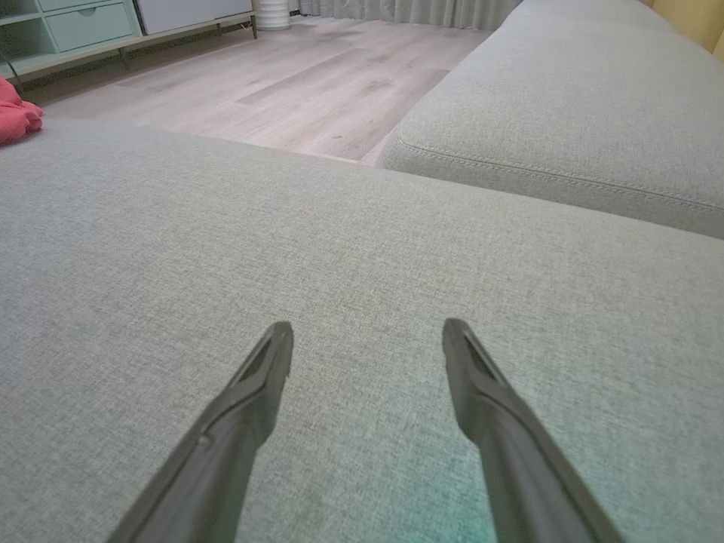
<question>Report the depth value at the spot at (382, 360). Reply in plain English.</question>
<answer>Looking through the camera, the spot at (382, 360) is about 0.145 meters away.</answer>
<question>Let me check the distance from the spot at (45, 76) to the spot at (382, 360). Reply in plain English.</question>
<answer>The distance separating the spot at (45, 76) and the spot at (382, 360) is roughly 2.590 meters.</answer>
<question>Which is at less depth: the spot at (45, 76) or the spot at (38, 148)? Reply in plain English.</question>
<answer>Looking at the spot at (45, 76) and the spot at (38, 148), what sits nearer the lens is the spot at (38, 148).</answer>
